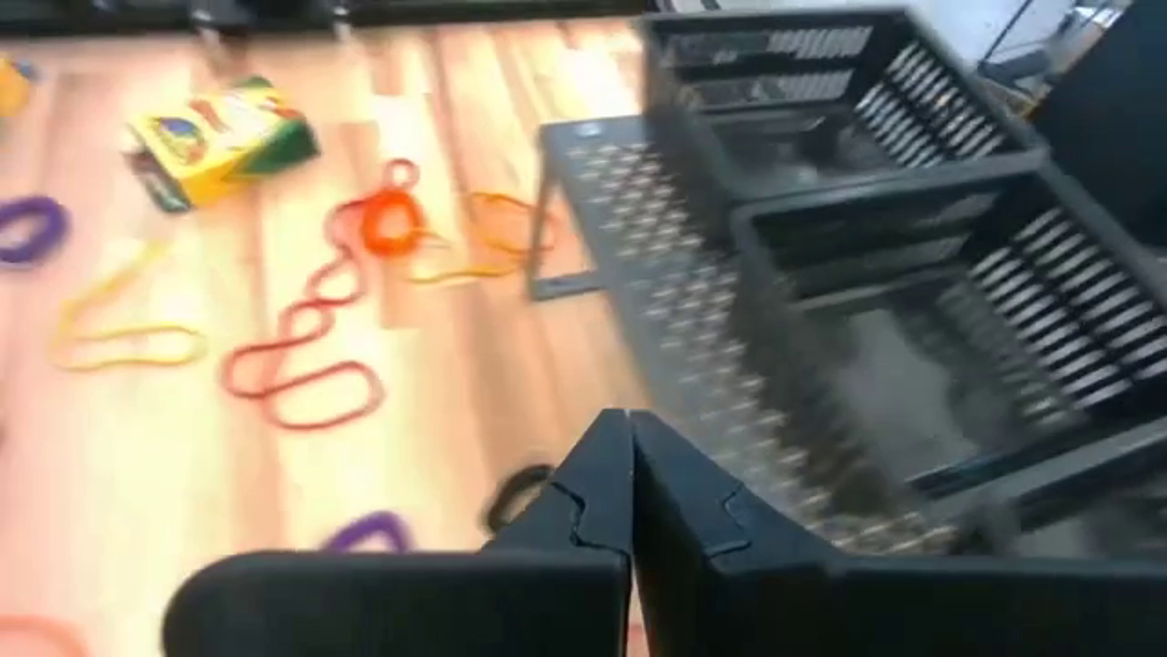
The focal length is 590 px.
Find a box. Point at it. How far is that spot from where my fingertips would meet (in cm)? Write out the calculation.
Where the fingertips would meet: pixel (635, 433), depth ≈ 10.9 cm
Box: pixel (232, 137), depth ≈ 40.8 cm
Ahead = object depth - fingertip depth = 40.8 - 10.9 = 29.9 cm
Right of the fingertips ≈ -25.2 cm
Down from the fingertips ≈ -15.4 cm
Distance = √(ahead² + right² + down²) = √(29.9² + (-25.2)² + (-15.4)²) = 42.0 cm
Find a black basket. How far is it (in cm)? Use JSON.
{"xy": [805, 101], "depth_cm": 32.0}
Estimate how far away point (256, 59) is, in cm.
49.7
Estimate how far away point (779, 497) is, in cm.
20.4
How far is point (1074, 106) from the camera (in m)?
1.82
